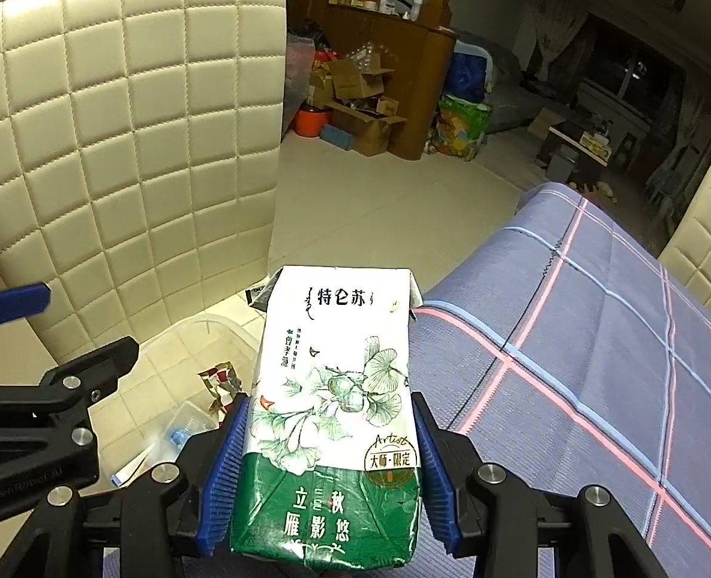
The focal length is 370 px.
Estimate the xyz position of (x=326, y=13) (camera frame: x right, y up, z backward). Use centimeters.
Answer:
(-14.6, 179.7, -191.2)

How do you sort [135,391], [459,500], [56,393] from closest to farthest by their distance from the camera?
[459,500], [56,393], [135,391]

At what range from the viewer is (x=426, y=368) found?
19.1 cm

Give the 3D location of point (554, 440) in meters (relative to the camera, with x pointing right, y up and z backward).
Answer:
(0.114, -0.082, -0.174)

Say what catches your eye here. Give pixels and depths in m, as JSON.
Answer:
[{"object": "purple checked cloth", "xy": [600, 381], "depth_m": 0.213}]

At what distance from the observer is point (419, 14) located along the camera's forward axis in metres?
1.65

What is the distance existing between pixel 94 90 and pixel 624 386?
20.38 inches

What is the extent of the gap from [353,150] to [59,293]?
2.00 metres

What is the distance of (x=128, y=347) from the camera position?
0.13 meters

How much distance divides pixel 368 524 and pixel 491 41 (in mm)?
5225

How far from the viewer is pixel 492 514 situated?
6.2 cm

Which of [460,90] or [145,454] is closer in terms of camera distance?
[145,454]

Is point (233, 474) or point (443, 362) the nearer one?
point (233, 474)

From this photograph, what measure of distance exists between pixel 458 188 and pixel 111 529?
2235 mm

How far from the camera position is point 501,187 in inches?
89.45

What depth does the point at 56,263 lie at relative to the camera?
0.30 m

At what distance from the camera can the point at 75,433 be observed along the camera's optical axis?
0.259ft

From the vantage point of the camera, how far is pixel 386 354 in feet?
0.37
